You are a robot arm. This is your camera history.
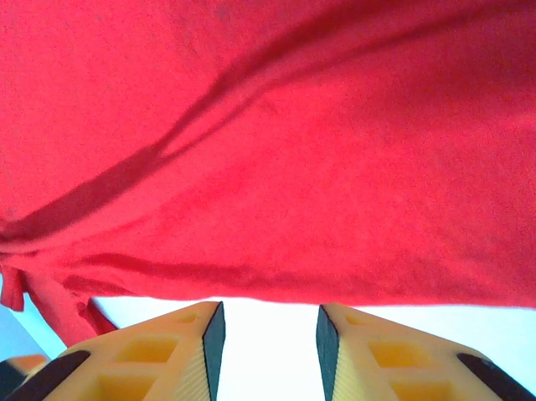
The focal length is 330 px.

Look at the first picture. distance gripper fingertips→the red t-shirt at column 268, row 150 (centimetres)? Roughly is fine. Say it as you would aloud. Eight centimetres
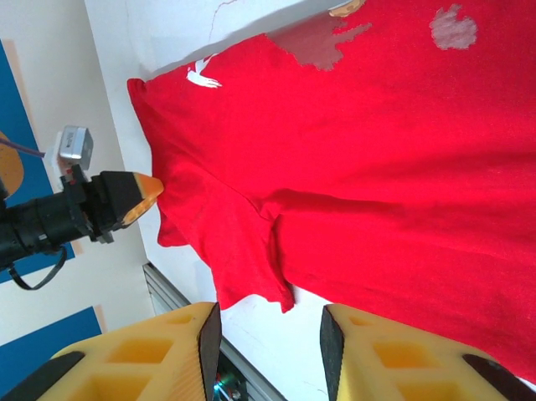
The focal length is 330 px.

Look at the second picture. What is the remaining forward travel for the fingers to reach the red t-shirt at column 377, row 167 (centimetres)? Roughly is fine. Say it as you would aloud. Ten centimetres
